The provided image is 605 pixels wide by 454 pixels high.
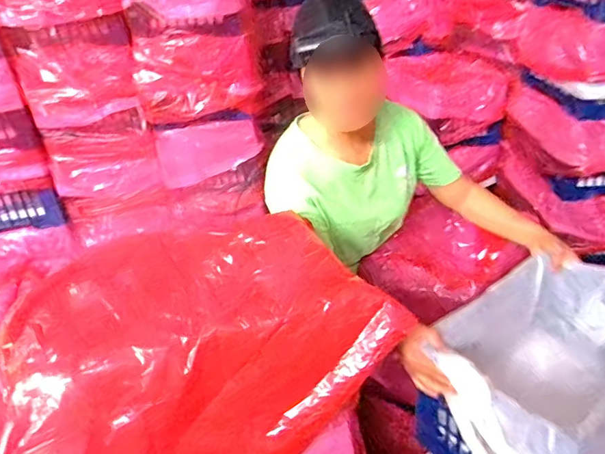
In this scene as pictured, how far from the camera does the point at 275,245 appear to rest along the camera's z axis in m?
0.830

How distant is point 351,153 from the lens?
39.18 inches

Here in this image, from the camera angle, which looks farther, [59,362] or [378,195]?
[378,195]

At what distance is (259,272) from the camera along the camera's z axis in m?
0.780

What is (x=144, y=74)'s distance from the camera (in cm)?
124.2

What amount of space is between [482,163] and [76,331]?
1.475 m

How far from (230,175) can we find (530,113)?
0.924 m

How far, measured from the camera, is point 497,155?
5.587ft

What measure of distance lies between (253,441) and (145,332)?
0.748ft

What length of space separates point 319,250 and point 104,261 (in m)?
0.362

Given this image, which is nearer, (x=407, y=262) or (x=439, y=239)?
(x=407, y=262)

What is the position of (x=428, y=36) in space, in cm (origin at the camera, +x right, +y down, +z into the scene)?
(49.0, -74.2, 184.1)

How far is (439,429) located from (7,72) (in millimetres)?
1271

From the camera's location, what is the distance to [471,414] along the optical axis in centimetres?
75.3

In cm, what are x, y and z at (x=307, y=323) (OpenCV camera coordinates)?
(0.7, 13.4, 68.2)

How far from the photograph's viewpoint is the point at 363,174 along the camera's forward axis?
1007 mm

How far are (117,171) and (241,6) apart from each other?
0.581 meters

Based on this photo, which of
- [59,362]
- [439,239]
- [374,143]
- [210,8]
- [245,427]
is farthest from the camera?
[439,239]

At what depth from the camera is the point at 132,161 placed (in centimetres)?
139.7

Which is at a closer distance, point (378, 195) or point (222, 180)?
point (378, 195)

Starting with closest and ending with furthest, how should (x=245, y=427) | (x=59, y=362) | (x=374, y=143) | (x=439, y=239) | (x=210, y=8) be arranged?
(x=59, y=362)
(x=245, y=427)
(x=374, y=143)
(x=210, y=8)
(x=439, y=239)

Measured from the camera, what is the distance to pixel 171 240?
888mm

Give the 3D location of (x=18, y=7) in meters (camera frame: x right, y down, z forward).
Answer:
(-0.654, -0.507, 1.124)
